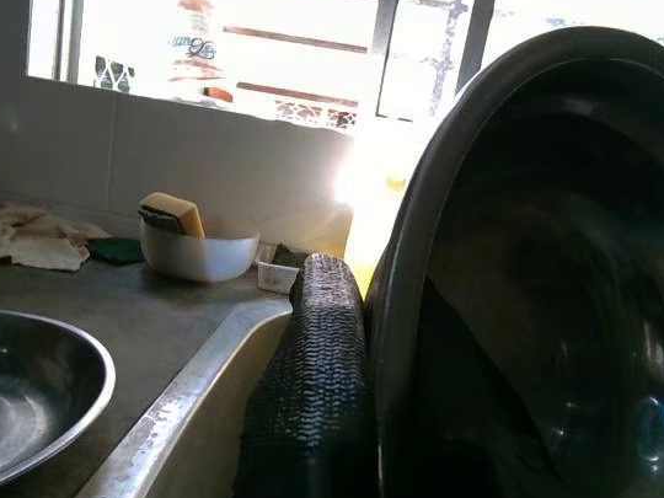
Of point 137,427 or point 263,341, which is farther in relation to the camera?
point 263,341

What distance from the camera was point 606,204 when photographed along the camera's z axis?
14.7 cm

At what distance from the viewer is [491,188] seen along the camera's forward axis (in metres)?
0.134

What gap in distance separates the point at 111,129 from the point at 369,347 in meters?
0.690

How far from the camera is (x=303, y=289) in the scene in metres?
0.081

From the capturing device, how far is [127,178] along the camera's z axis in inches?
26.23

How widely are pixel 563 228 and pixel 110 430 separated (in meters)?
0.256

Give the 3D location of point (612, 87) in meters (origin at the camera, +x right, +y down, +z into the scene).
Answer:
(0.065, -0.037, 0.116)

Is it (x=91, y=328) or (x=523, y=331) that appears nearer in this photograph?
(x=523, y=331)

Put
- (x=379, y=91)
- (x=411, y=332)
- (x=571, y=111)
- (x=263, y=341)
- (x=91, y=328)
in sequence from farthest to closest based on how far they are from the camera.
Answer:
(x=379, y=91) → (x=263, y=341) → (x=91, y=328) → (x=571, y=111) → (x=411, y=332)

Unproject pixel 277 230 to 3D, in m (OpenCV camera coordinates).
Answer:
(-0.072, -0.025, 0.654)

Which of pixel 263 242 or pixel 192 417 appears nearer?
pixel 192 417

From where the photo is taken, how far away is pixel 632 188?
14.4 cm

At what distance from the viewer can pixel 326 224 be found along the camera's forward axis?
64.8cm

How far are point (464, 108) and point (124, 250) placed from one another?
59.9 cm

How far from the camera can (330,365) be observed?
6.3cm

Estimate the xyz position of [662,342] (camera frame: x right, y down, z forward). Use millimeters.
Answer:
(99, 28, 153)

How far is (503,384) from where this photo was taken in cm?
6.5

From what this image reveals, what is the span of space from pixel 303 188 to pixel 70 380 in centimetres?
40.6

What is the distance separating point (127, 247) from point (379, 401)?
611 millimetres

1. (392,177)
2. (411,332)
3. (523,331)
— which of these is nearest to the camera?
(411,332)

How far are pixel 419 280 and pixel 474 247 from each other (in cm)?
7.1

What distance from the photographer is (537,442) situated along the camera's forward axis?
6.2cm
